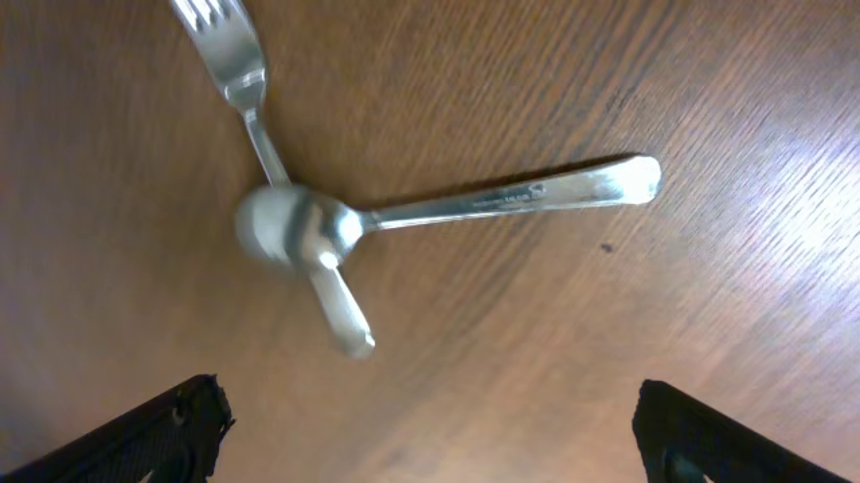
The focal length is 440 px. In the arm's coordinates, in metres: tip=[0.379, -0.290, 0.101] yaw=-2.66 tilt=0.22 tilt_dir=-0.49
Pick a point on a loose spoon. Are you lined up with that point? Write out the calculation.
Loose spoon: pixel (444, 212)
Going straight down, the gripper lands at: (457, 260)
Error right in the picture ≈ -0.006 m
Error up in the picture ≈ 0.022 m
Picture right, in the arm's axes = (cos(yaw), sin(yaw)) = (cos(-2.66), sin(-2.66)) = (-0.886, -0.463)
Picture up, in the arm's axes = (-sin(yaw), cos(yaw)) = (0.463, -0.886)
Move = error right × picture right + error up × picture up = -0.006 × (-0.886, -0.463) + 0.022 × (0.463, -0.886) = (0.016, -0.017) m
Target = tip + move = (0.379, -0.290) + (0.016, -0.017) = (0.395, -0.307) m
Distance to move = √(0.016² + (-0.017)²) = 0.023 m
Lined up (within 0.02 m)? 0.023 ≥ 0.02, so no
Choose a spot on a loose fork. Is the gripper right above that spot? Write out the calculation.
Loose fork: pixel (237, 67)
Going straight down, the gripper lands at: (457, 260)
Error right in the picture ≈ -0.096 m
Error up in the picture ≈ 0.084 m
Picture right, in the arm's axes = (cos(yaw), sin(yaw)) = (cos(-2.66), sin(-2.66)) = (-0.886, -0.463)
Picture up, in the arm's axes = (-sin(yaw), cos(yaw)) = (0.463, -0.886)
Move = error right × picture right + error up × picture up = -0.096 × (-0.886, -0.463) + 0.084 × (0.463, -0.886) = (0.124, -0.030) m
Target = tip + move = (0.379, -0.290) + (0.124, -0.030) = (0.503, -0.320) m
Distance to move = √(0.124² + (-0.030)²) = 0.128 m
Lined up (within 0.02 m)? 0.128 ≥ 0.02, so no
